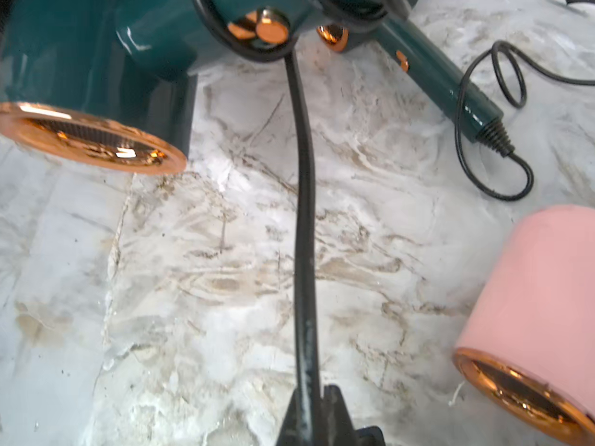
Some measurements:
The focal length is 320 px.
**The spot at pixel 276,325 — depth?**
24.5 cm

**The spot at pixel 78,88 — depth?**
11.8 cm

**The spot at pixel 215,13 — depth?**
9.6 cm

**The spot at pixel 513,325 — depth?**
16.7 cm

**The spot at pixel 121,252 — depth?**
29.1 cm

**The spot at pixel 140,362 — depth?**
24.9 cm

